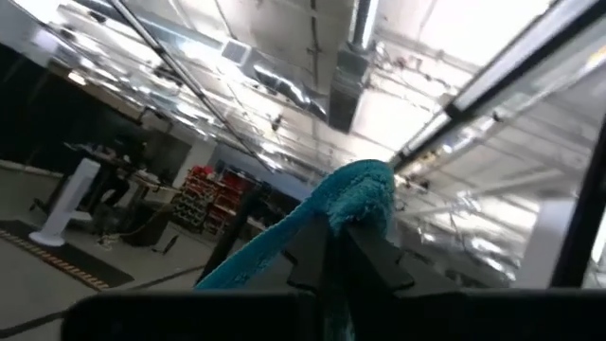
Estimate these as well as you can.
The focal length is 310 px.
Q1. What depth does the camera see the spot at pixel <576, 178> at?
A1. Approx. 321.2 centimeters

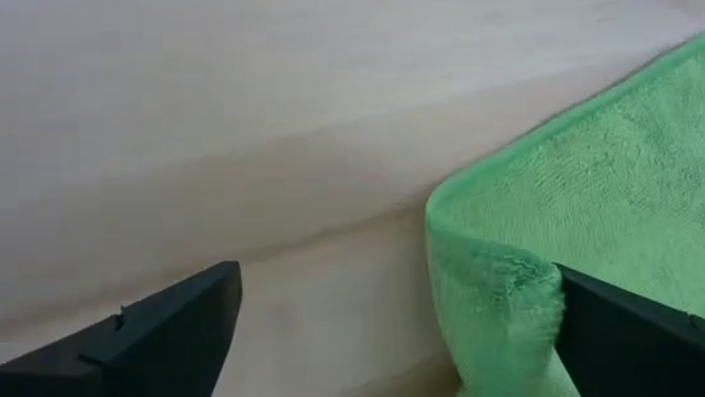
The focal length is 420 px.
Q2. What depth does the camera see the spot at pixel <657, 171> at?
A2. Approx. 16.1 centimeters

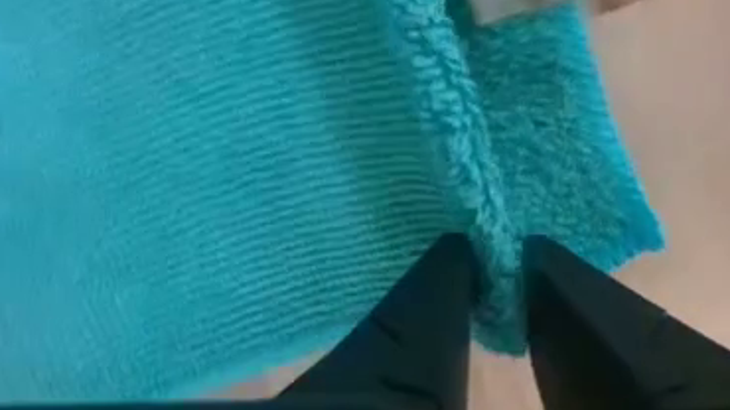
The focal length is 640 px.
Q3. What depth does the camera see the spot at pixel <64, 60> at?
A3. Approx. 13.0 centimeters

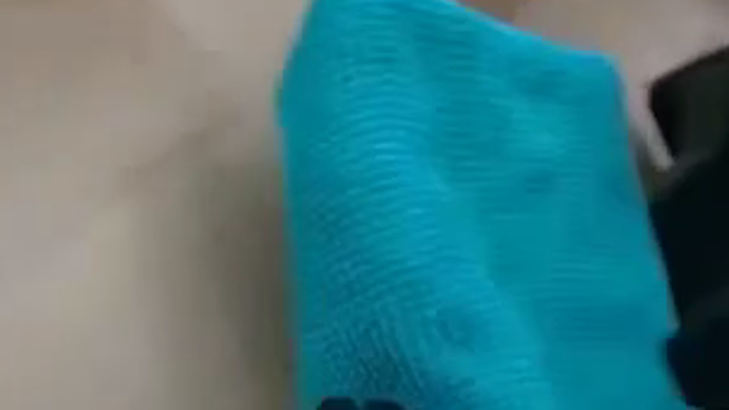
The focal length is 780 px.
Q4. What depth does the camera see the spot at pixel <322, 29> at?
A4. Approx. 11.0 centimeters

